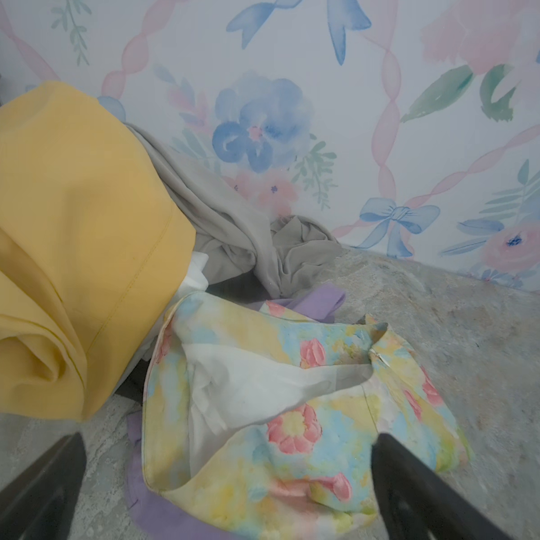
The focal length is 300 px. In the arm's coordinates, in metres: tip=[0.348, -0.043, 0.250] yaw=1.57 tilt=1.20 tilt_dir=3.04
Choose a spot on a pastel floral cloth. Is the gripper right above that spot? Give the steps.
Pastel floral cloth: pixel (330, 435)
Spot straight below the gripper: (158, 524)
Error right in the picture ~ 0.133 m
Error up in the picture ~ 0.052 m
Picture right, in the arm's axes = (cos(yaw), sin(yaw)) = (cos(1.57), sin(1.57)) = (0.001, 1.000)
Picture up, in the arm's axes = (-sin(yaw), cos(yaw)) = (-1.000, 0.001)
Move = error right * picture right + error up * picture up = 0.133 * (0.001, 1.000) + 0.052 * (-1.000, 0.001) = (-0.052, 0.133) m
Target = tip + move = (0.348, -0.043) + (-0.052, 0.133) = (0.296, 0.090) m
Distance to move = sqrt((-0.052)**2 + 0.133**2) = 0.143 m
Lined up (within 0.02 m)? 0.143 >= 0.02, so no
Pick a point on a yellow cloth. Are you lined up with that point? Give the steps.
Yellow cloth: pixel (12, 262)
Spot straight below the gripper: (158, 524)
Error right in the picture ~ -0.132 m
Error up in the picture ~ 0.126 m
Picture right, in the arm's axes = (cos(yaw), sin(yaw)) = (cos(1.57), sin(1.57)) = (0.001, 1.000)
Picture up, in the arm's axes = (-sin(yaw), cos(yaw)) = (-1.000, 0.001)
Move = error right * picture right + error up * picture up = -0.132 * (0.001, 1.000) + 0.126 * (-1.000, 0.001) = (-0.126, -0.132) m
Target = tip + move = (0.348, -0.043) + (-0.126, -0.132) = (0.222, -0.175) m
Distance to move = sqrt((-0.126)**2 + (-0.132)**2) = 0.182 m
Lined up (within 0.02 m)? 0.182 >= 0.02, so no
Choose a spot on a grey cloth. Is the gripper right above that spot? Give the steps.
Grey cloth: pixel (222, 219)
Spot straight below the gripper: (158, 524)
Error right in the picture ~ 0.027 m
Error up in the picture ~ 0.248 m
Picture right, in the arm's axes = (cos(yaw), sin(yaw)) = (cos(1.57), sin(1.57)) = (0.001, 1.000)
Picture up, in the arm's axes = (-sin(yaw), cos(yaw)) = (-1.000, 0.001)
Move = error right * picture right + error up * picture up = 0.027 * (0.001, 1.000) + 0.248 * (-1.000, 0.001) = (-0.248, 0.027) m
Target = tip + move = (0.348, -0.043) + (-0.248, 0.027) = (0.100, -0.016) m
Distance to move = sqrt((-0.248)**2 + 0.027**2) = 0.249 m
Lined up (within 0.02 m)? 0.249 >= 0.02, so no
